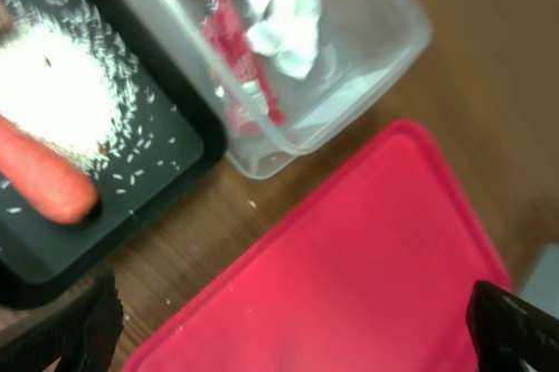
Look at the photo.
Would a move to the left bring the gripper in line with the black tray at (3, 266)?
yes
In this picture, the red wrapper at (240, 65) is left of the gripper or right?
left
How far is the black tray at (3, 266) from where the picture was taken? Measure in millimeters. A rough figure will do.
242
In the wrist cam, what up/down offset separates the end effector's pointing axis from the red wrapper at (240, 65)? Measure in millimeters. A rough figure will do. Count up as positive.
17
